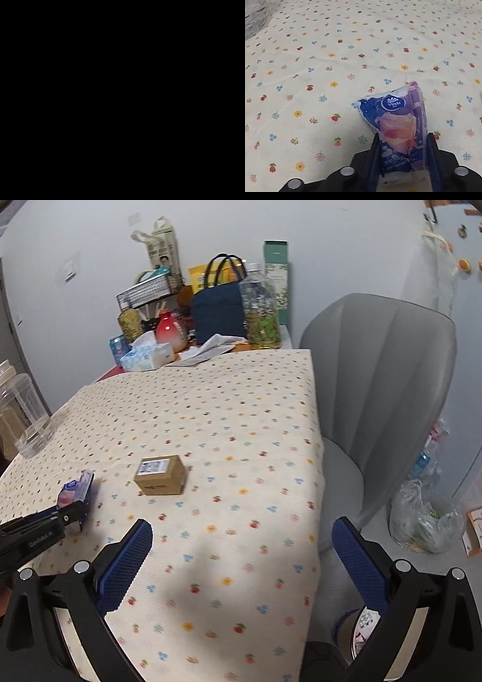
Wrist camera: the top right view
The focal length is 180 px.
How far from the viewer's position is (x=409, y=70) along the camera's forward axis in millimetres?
192

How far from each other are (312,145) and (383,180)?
6.5 centimetres

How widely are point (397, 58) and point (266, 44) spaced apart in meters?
0.204

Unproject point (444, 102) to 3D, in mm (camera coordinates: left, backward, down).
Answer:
(-80, -163, 7)

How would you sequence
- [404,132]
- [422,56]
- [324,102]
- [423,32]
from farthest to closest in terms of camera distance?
1. [423,32]
2. [422,56]
3. [324,102]
4. [404,132]

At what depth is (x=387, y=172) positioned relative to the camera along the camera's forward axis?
108 millimetres

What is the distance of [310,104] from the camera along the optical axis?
6.60 inches

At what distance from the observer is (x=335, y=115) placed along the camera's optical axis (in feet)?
0.521

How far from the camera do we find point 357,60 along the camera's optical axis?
20.5cm

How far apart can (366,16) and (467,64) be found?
17.8 centimetres

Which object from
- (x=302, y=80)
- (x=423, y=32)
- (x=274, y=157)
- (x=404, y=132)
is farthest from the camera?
(x=423, y=32)

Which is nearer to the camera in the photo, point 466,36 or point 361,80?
point 361,80

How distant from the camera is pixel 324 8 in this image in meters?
0.313

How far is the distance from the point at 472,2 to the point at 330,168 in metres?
0.490

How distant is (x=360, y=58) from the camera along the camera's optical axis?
0.209m

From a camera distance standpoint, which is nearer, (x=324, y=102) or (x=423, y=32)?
(x=324, y=102)

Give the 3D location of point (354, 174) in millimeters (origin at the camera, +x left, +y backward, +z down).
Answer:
(5, -79, 37)

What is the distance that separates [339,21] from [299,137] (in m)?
0.199

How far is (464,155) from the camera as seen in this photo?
0.126 m

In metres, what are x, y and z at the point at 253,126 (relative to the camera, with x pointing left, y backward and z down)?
(0.113, -0.153, 0.030)

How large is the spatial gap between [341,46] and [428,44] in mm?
118

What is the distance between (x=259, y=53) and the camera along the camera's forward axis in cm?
22.8
